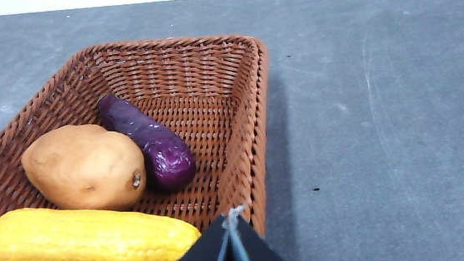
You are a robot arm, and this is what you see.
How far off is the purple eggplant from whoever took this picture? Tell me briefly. Approximately 257 millimetres.
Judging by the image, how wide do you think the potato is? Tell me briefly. roughly 81 millimetres
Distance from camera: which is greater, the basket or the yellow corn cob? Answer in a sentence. The more distant is the basket.
